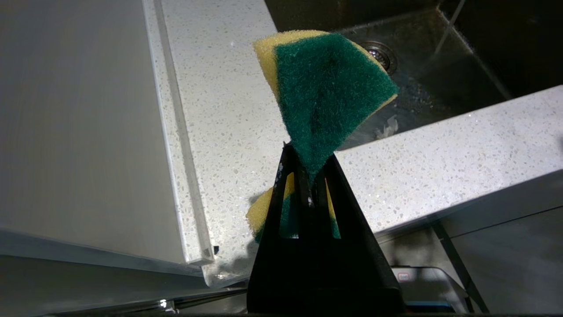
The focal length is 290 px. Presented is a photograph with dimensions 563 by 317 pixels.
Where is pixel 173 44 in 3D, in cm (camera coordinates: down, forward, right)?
(-17.2, 41.2, -15.8)

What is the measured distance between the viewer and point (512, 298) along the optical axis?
2.595ft

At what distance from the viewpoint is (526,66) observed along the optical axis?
0.584 m

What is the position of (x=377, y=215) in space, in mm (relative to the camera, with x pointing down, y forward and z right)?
(56, 303, 102)

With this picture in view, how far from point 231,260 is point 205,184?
0.292 feet

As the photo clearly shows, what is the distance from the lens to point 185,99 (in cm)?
37.3

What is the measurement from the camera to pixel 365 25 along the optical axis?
2.348ft

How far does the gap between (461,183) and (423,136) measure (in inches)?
2.65

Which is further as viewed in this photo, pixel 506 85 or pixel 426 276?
pixel 426 276

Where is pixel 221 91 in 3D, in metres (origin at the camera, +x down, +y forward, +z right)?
(-0.095, 0.377, -0.080)

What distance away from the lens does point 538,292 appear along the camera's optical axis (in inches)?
28.10

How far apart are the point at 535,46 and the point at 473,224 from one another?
20.27 inches

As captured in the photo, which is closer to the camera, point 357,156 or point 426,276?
point 357,156

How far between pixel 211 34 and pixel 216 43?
2.0cm

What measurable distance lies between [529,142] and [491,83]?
39.7cm

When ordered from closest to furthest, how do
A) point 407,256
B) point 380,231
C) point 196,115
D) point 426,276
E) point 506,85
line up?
point 380,231, point 196,115, point 506,85, point 426,276, point 407,256

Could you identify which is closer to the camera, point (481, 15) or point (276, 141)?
point (276, 141)

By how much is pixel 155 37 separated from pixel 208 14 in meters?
0.117

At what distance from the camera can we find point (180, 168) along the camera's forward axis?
29.2 cm

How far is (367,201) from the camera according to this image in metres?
0.309

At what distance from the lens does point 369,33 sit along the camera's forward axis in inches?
28.17

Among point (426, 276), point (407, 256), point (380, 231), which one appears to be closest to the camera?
point (380, 231)

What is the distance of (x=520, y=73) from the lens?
23.55 inches
